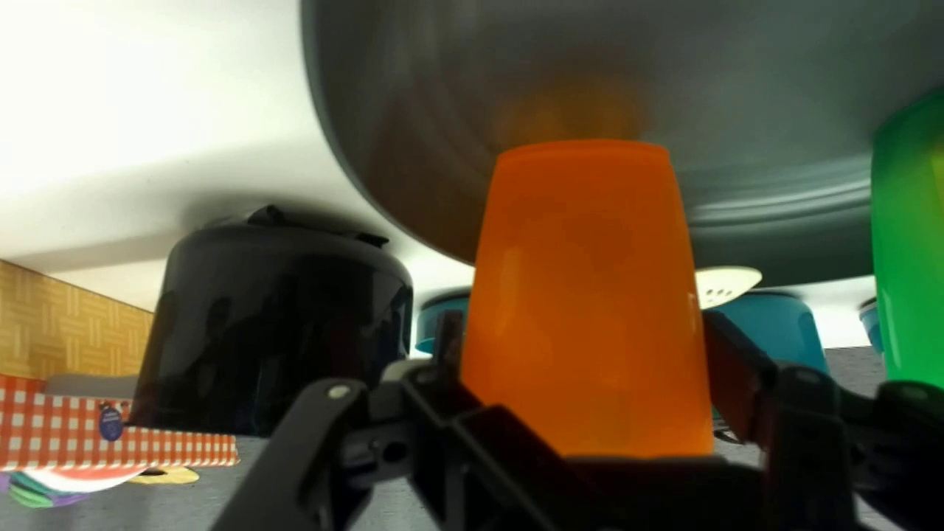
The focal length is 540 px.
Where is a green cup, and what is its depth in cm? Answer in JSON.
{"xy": [911, 243], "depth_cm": 14.7}
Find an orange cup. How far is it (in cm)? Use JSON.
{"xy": [586, 295], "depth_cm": 13.6}
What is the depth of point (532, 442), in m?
0.092
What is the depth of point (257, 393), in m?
0.194
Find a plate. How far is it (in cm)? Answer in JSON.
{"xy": [413, 110], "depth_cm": 13.9}
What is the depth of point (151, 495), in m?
1.122
